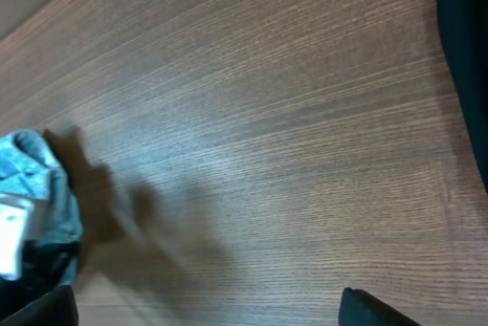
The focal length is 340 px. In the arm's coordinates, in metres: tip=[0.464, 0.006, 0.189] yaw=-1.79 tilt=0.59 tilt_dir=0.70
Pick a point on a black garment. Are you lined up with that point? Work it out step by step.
Black garment: at (485, 19)
Spot straight below the gripper: (335, 205)
Gap right in the picture ≈ 0.086 m
Gap up in the picture ≈ 0.122 m
Picture right, in the arm's axes = (cos(yaw), sin(yaw)) = (cos(-1.79), sin(-1.79)) = (-0.217, -0.976)
Picture up, in the arm's axes = (-sin(yaw), cos(yaw)) = (0.976, -0.217)
Move = gap right × picture right + gap up × picture up = 0.086 × (-0.217, -0.976) + 0.122 × (0.976, -0.217) = (0.100, -0.110) m
New position = tip + move = (0.464, 0.006) + (0.100, -0.110) = (0.564, -0.104) m
Distance to move = √(0.100² + (-0.110)²) = 0.149 m
Lined up (within 0.02 m)? 0.149 ≥ 0.02, so no
